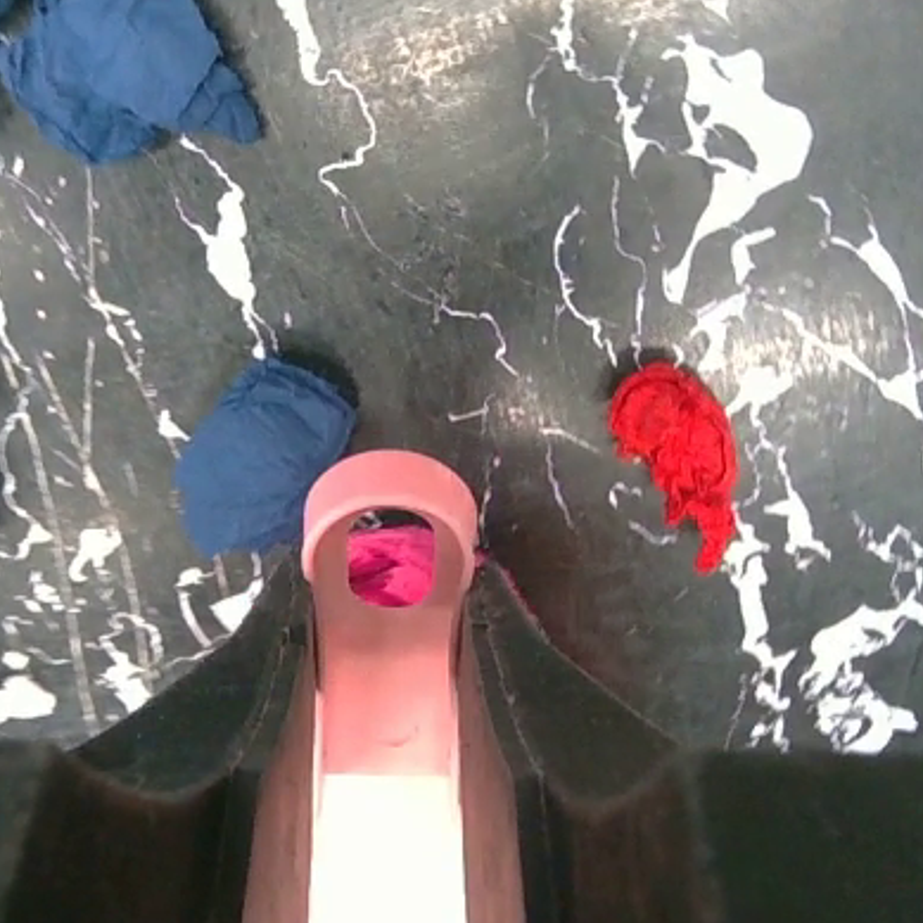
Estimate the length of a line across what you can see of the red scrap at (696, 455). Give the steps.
True size ≈ 2.1 cm
Edge pixels: (656, 483), (729, 433)
Apparent size = sqrt((729 - 656)^2 + (483 - 433)^2) = 88 px
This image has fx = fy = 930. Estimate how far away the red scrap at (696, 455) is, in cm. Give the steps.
Depth = focal length * true size / apparent size = 930 * 2.1 / 88 = 22.2 cm
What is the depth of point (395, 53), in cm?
21.3
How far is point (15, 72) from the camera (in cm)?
20.7
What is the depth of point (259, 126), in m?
0.224
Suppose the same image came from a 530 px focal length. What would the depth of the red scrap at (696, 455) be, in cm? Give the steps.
Depth = focal length * true size / apparent size = 530 * 2.1 / 88 = 12.6 cm
